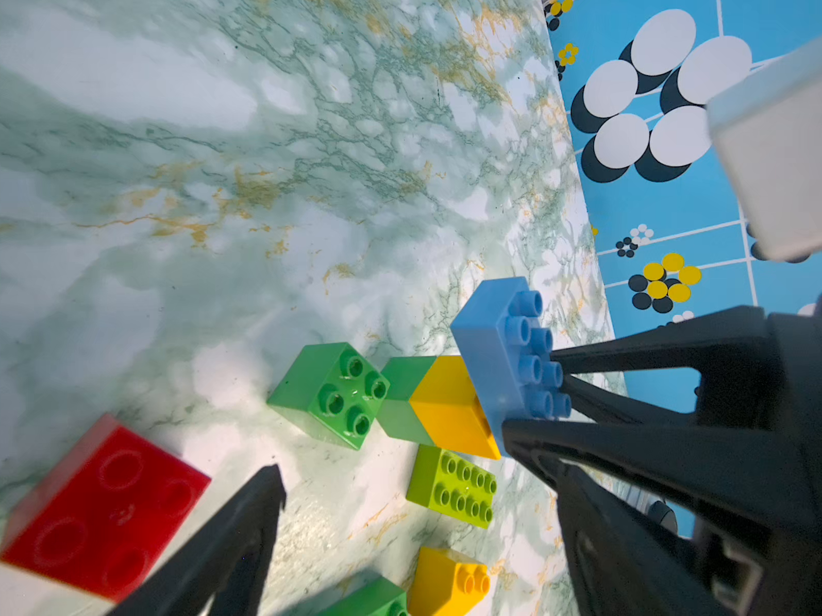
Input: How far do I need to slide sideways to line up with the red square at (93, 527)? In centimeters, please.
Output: Left by 8.3 cm.
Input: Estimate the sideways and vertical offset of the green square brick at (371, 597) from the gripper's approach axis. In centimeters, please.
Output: Left by 2.1 cm, down by 12.1 cm.
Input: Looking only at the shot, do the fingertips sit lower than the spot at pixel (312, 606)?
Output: No.
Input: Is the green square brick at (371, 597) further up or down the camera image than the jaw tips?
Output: Down.
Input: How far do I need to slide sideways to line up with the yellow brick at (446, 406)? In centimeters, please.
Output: Right by 1.5 cm.
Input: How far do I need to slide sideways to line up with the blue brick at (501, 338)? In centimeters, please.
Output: Right by 2.9 cm.
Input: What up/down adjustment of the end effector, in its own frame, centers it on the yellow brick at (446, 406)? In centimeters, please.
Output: Down by 2.6 cm.
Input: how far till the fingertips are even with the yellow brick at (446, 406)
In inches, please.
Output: 2.1 in.
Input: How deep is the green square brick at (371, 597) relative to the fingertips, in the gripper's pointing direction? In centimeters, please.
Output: 2.7 cm.
